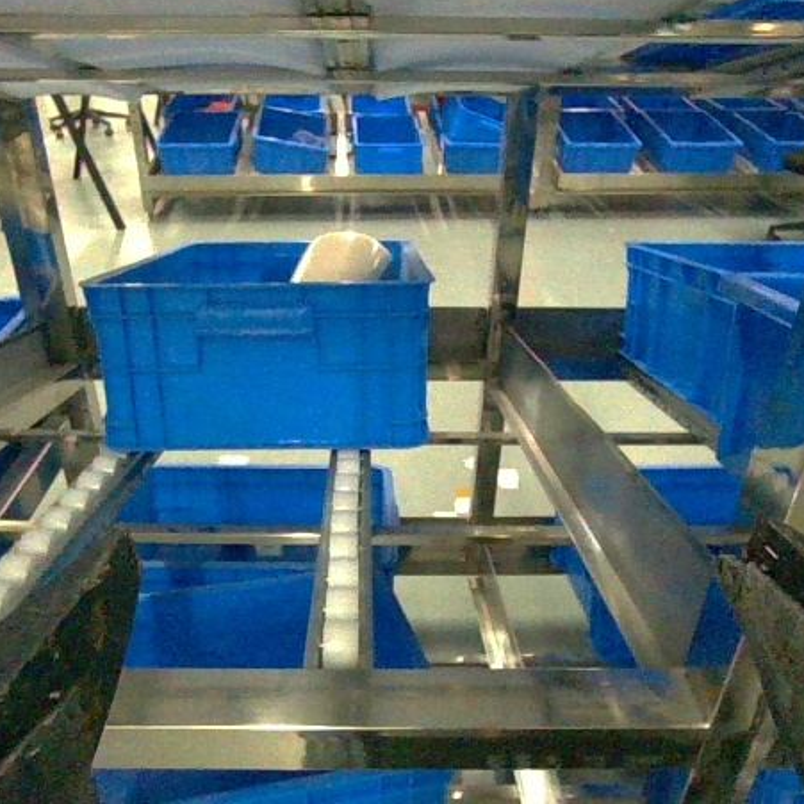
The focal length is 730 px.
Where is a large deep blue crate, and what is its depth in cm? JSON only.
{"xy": [223, 353], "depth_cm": 65.9}
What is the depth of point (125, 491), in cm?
68.6
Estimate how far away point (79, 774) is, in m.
0.084
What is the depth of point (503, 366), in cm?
102.4
